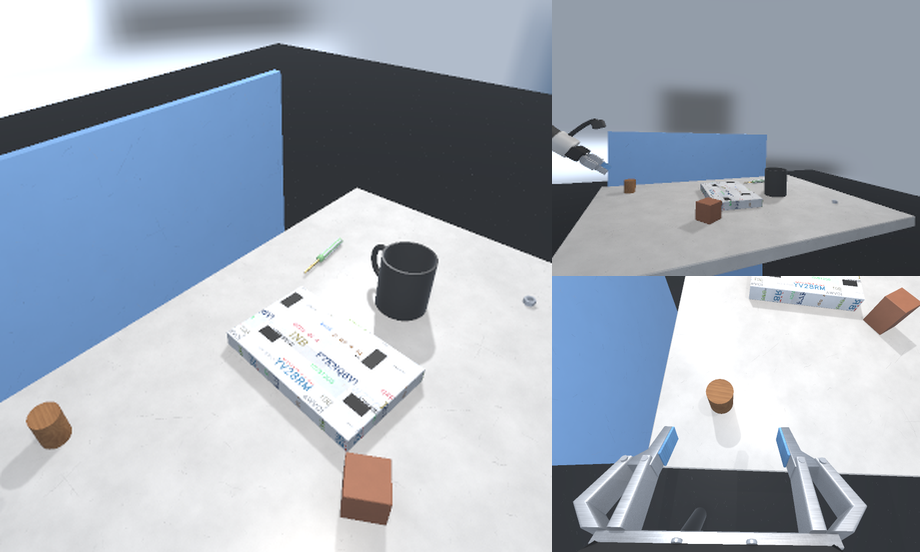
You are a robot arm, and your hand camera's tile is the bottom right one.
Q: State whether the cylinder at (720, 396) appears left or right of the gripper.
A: left
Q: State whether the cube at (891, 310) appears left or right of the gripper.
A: right
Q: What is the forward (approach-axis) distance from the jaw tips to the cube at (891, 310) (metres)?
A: ~0.227 m
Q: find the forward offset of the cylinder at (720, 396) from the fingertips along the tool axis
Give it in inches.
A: ~2.7 in
